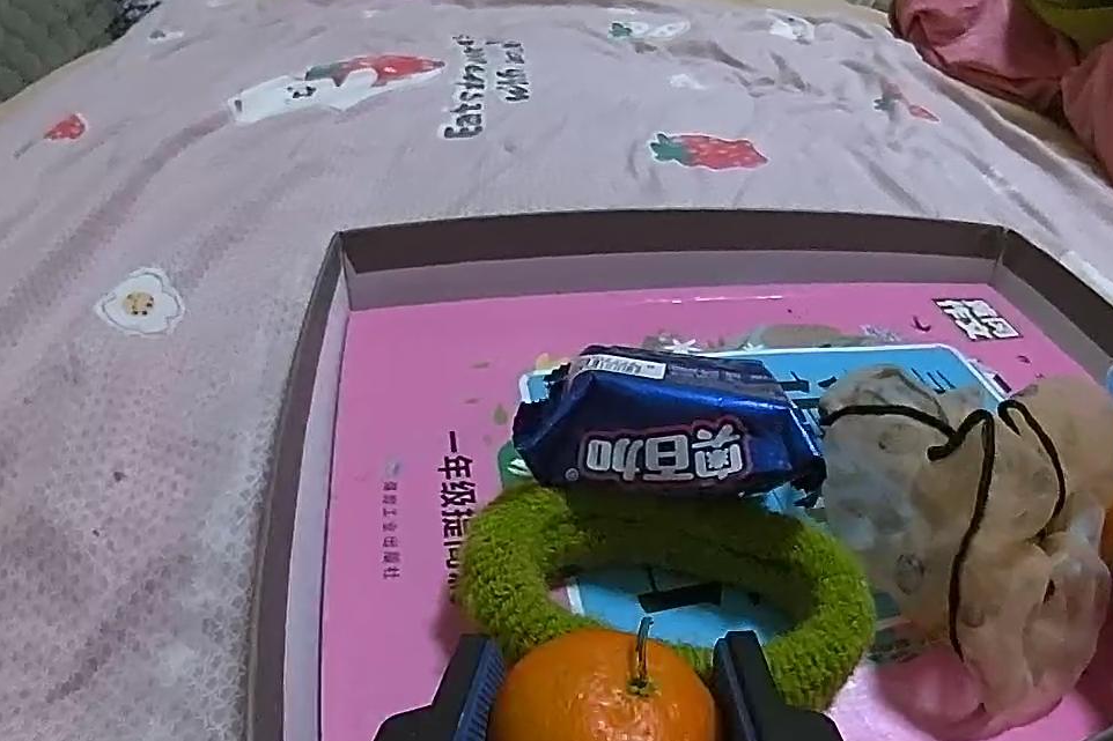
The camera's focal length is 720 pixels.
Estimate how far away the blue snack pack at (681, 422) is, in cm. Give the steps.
Actual size ≈ 6.4 cm
Edge pixels: (516, 411), (817, 432)
Apparent size = √((817 - 516)² + (432 - 411)²) = 302 px
Depth = focal length × actual size / apparent size = 720 × 6.4 / 302 = 15.3 cm
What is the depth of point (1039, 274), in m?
0.282
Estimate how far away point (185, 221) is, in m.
0.270
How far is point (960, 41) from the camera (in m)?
0.753
